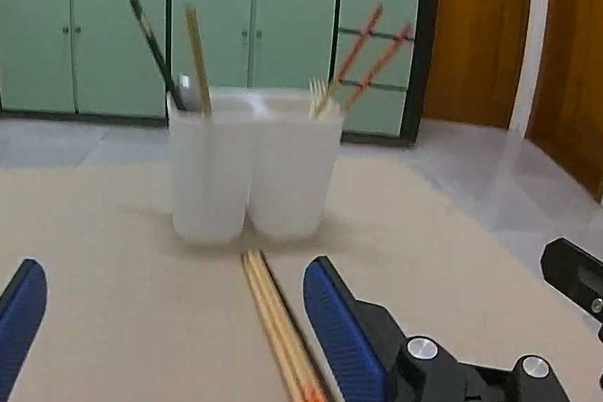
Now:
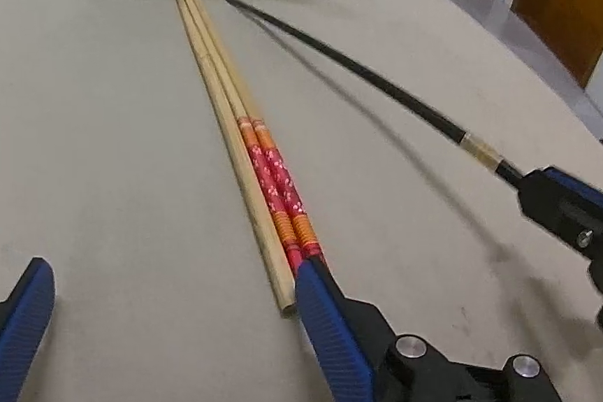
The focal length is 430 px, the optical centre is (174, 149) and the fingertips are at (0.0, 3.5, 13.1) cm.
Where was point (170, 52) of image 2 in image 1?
[245, 324]
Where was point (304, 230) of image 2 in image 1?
out of view
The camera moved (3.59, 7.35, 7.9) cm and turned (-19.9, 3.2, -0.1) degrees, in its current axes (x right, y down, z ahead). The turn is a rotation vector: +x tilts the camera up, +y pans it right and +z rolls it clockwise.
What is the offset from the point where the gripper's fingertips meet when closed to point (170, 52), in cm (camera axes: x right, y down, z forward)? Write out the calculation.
In image 1: (245, 324)
Lens distortion: too large to triangulate
Estimated depth ≈ 23.5 cm
Right of the camera = (x - centre x) × depth / focal length = (170 - 174) × 23.5 / 430 = -0.2 cm
Down from the camera = (y - centre y) × depth / focal length = (52 - 149) × 23.5 / 430 = -5.3 cm
Offset = (right, down, depth) - fingertips = (-0.2, -5.3, 23.5) - (0.0, 3.5, 13.1) = (-0.2, -8.8, 10.4) cm
Would closing now pinch that exact spot? no
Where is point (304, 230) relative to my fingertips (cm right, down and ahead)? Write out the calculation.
In image 1: out of view, so can't triangulate
Estimated depth ≈ 14.3 cm
Right of the camera ≈ 4.5 cm
Down from the camera ≈ 2.8 cm
Offset = (right, down, depth) - fingertips = (4.5, 2.8, 14.3) - (0.0, 3.5, 13.1) = (4.5, -0.7, 1.2) cm
Would closing now pinch that exact spot? maybe
